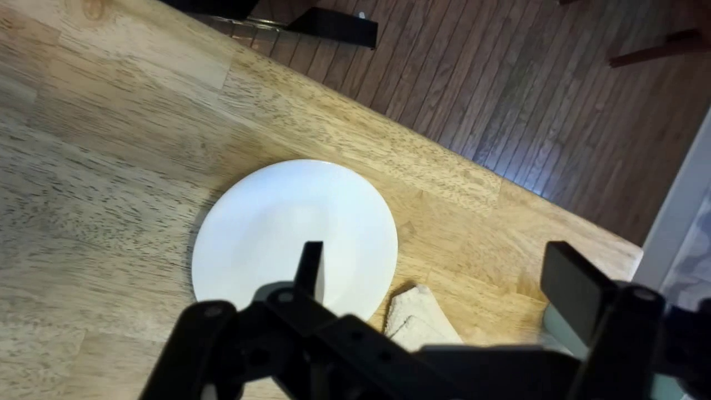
Which is at less depth: point x=684, y=293 or point x=31, y=37? -> point x=31, y=37
Depth check: is point x=96, y=33 in front of point x=408, y=379 from the camera's point of view? -> nope
I'd like the distance from the camera to point x=362, y=287. -> 0.369 m
Could you figure out which of point x=442, y=193 and point x=532, y=249 is farther away? -> point x=532, y=249
